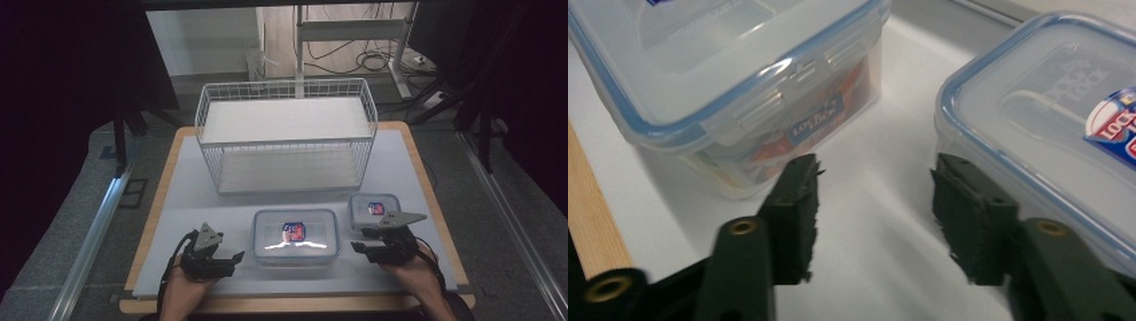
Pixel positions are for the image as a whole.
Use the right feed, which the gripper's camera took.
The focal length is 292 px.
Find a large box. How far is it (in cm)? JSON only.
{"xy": [734, 86], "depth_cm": 10.8}
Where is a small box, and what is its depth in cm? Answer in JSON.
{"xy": [1037, 126], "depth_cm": 10.4}
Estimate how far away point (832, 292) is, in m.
0.131
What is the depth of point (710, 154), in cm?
12.0
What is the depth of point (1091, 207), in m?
0.087
